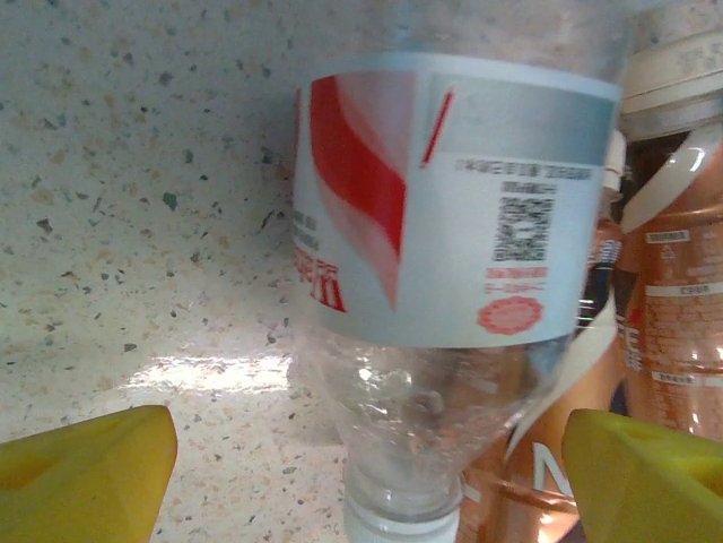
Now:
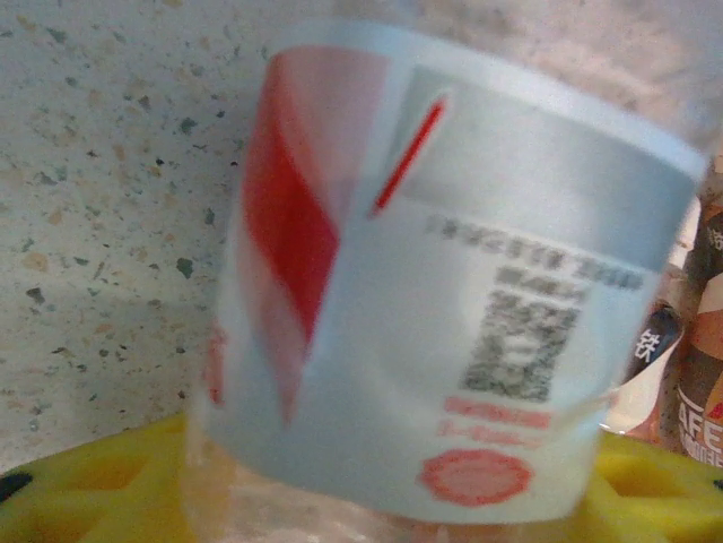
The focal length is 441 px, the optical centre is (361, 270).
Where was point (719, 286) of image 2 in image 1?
[632, 209]
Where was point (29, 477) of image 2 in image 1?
on the gripper
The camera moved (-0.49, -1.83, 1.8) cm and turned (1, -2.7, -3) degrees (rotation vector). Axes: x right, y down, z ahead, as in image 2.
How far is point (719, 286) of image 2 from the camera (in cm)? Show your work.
Same point in image 1: (632, 209)
Lens distortion: small
Corrected for the turn = (632, 209) rotated by (-1, 2.7, 3) degrees = (664, 230)
Shift in y = 230 − 286 = -56 px
Pixels from centre = 230 − 270 = -40 px
Depth = (focal length × move down − pixels from centre × move ahead) ÷ shift = (441 × (-1.83) − (-40) × 1.8) ÷ (-56) = (-807.03 − (-72)) ÷ (-56) = -735.03 ÷ (-56) = 13.1 cm
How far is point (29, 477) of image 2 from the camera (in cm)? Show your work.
Same point in image 1: it moves with the camera, so can't triangulate
Depth by eye ≈ 6.3 cm
